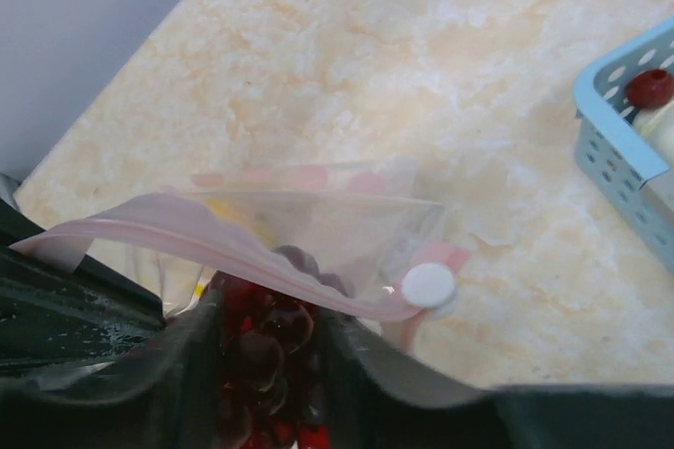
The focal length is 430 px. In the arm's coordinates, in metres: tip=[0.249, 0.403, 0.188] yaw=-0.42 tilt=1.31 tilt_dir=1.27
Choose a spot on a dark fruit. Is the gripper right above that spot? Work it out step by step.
Dark fruit: at (650, 89)
Spot straight below the gripper: (270, 299)
Error right in the image ≈ 0.166 m
Error up in the image ≈ 0.116 m
Image right, in the arm's axes = (cos(yaw), sin(yaw)) = (cos(-0.42), sin(-0.42)) = (0.913, -0.408)
Image up, in the arm's axes = (-sin(yaw), cos(yaw)) = (0.408, 0.913)
Move = error right × image right + error up × image up = 0.166 × (0.913, -0.408) + 0.116 × (0.408, 0.913) = (0.199, 0.038) m
Target = tip + move = (0.249, 0.403) + (0.199, 0.038) = (0.448, 0.441) m
Distance to move = √(0.199² + 0.038²) = 0.203 m
Lined up (within 0.02 m)? 0.203 ≥ 0.02, so no
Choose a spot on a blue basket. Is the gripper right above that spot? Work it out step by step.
Blue basket: at (644, 188)
Spot straight below the gripper: (270, 299)
Error right in the image ≈ 0.143 m
Error up in the image ≈ 0.055 m
Image right, in the arm's axes = (cos(yaw), sin(yaw)) = (cos(-0.42), sin(-0.42)) = (0.913, -0.408)
Image up, in the arm's axes = (-sin(yaw), cos(yaw)) = (0.408, 0.913)
Move = error right × image right + error up × image up = 0.143 × (0.913, -0.408) + 0.055 × (0.408, 0.913) = (0.153, -0.008) m
Target = tip + move = (0.249, 0.403) + (0.153, -0.008) = (0.402, 0.395) m
Distance to move = √(0.153² + (-0.008)²) = 0.153 m
Lined up (within 0.02 m)? 0.153 ≥ 0.02, so no
